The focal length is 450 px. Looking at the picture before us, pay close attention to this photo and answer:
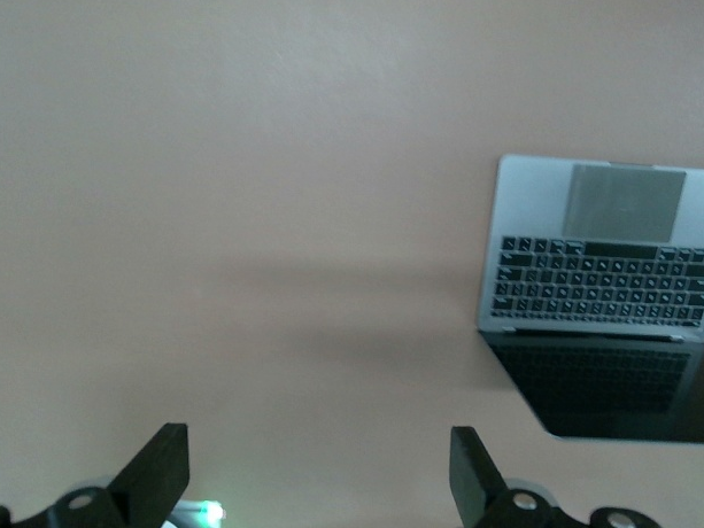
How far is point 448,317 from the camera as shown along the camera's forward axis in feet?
1.782

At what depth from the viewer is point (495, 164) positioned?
50.3 centimetres

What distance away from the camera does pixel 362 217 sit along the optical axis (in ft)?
1.673

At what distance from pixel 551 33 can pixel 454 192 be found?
0.631 ft

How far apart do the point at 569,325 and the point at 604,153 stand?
207mm

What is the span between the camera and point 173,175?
1.602 ft

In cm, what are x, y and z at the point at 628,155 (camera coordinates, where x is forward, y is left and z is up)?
(50.6, -31.6, 12.4)

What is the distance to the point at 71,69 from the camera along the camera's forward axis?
0.458 m

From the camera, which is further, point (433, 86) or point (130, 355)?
point (130, 355)

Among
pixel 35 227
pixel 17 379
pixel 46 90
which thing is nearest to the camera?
pixel 46 90

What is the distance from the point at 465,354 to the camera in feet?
1.823

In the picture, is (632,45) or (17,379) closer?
(632,45)

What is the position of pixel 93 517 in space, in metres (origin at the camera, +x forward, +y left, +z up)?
(0.097, 0.057, -0.056)

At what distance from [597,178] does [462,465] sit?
18.66 inches

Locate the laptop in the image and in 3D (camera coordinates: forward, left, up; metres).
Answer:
(598,285), at (0.535, -0.298, -0.026)

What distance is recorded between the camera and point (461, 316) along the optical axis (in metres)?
0.544

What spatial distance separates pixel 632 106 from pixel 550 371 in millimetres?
308

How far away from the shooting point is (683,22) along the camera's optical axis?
474mm
